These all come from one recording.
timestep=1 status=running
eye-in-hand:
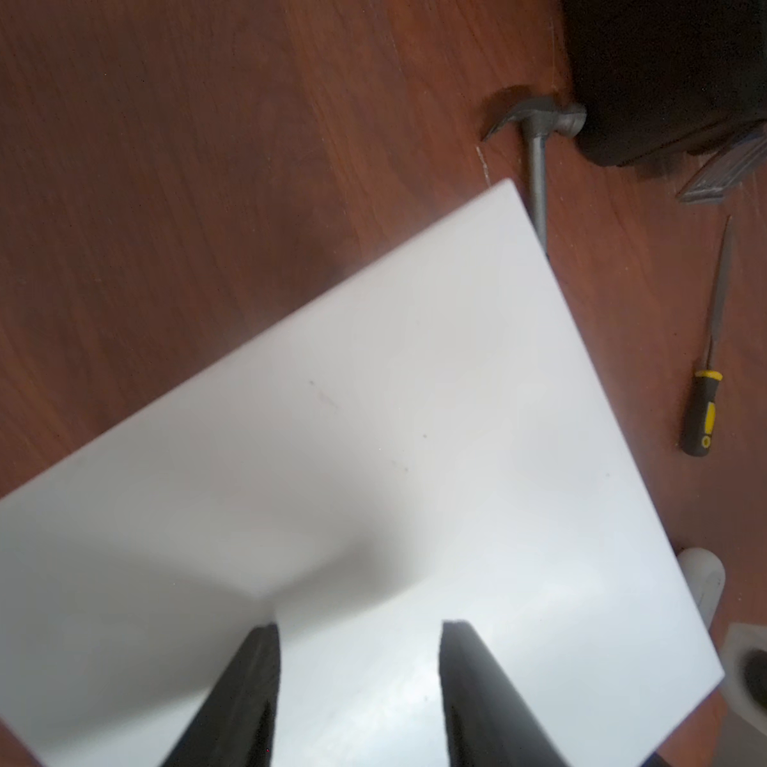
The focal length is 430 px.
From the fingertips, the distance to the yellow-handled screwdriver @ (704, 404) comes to 34.9 cm.
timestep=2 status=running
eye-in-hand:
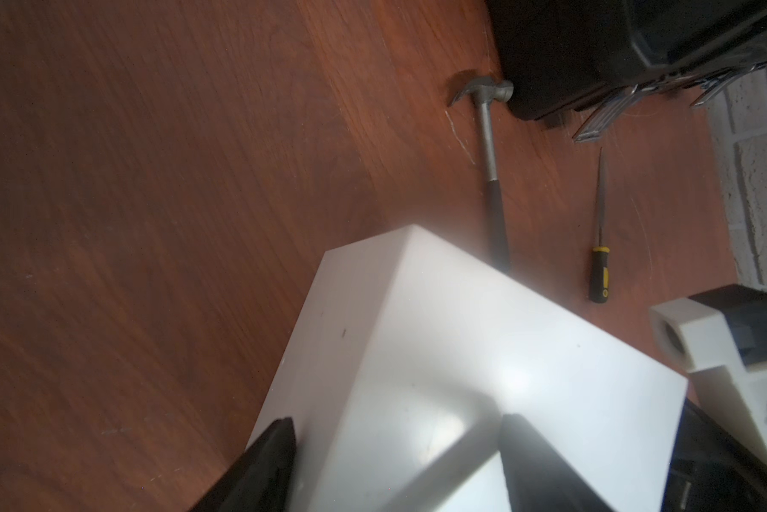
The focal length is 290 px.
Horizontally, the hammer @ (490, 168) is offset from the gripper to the right.
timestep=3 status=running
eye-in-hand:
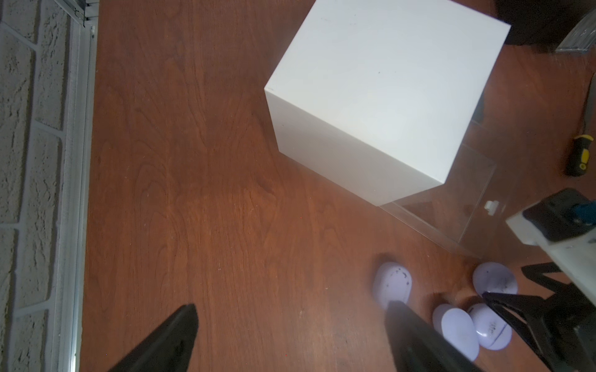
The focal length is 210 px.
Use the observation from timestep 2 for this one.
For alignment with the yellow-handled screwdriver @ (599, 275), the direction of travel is right.
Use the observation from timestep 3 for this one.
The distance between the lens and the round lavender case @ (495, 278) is 27.1 cm.
